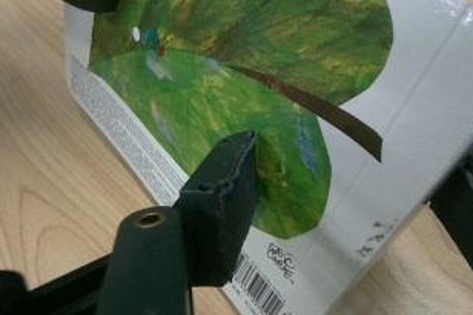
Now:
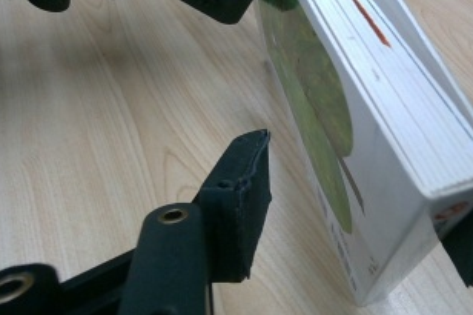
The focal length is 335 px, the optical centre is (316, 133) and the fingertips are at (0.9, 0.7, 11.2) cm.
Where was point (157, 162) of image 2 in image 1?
[10, 205]
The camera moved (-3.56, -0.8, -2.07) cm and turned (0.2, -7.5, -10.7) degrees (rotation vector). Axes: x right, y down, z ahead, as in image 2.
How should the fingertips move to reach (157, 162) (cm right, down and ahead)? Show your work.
In image 1: (10, 205)
Lens distortion: small
Corrected for the turn = (10, 205) rotated by (-0.2, 7.5, 10.7) degrees = (75, 150)
Parallax in x = 75 - 157 = -82 px
Pixels from centre = 75 - 316 = -241 px
Depth = (focal length · move right - pixels from centre · move ahead) / parallax = (335 · (-3.56) - (-241) · (-2.07)) / (-82) = (-1192.6 - 498.87) / (-82) = -1691.47 / (-82) = 20.6 cm
Right of the camera = (x - centre x) · depth / focal length = (157 - 316) · 20.6 / 335 = -9.8 cm
Down from the camera = (y - centre y) · depth / focal length = (162 - 133) · 20.6 / 335 = 1.8 cm
From the fingertips = (right, down, depth) - fingertips = (-9.8, 1.8, 20.6) - (0.9, 0.7, 11.2) = (-10.7, 1.1, 9.4) cm
Between the fingers? no
